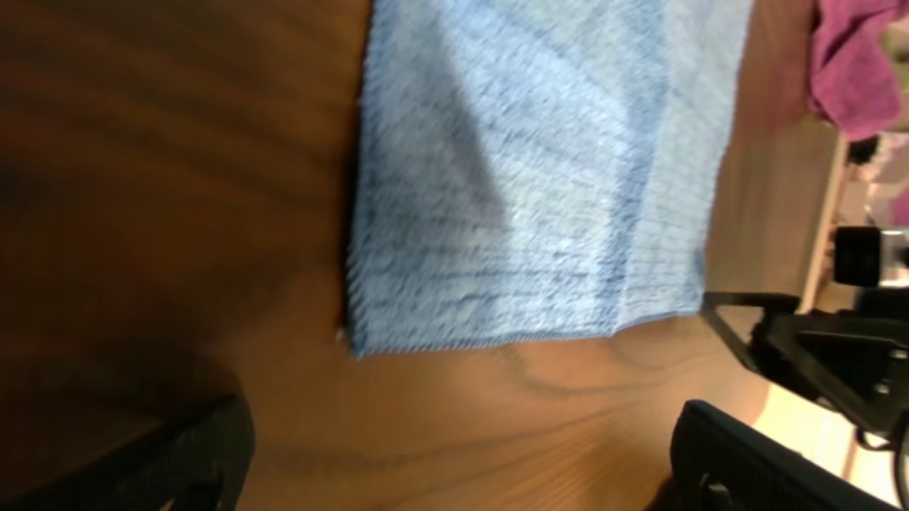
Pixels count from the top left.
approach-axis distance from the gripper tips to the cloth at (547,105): 0.094 m
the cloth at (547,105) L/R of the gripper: Right
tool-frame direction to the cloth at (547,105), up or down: Up
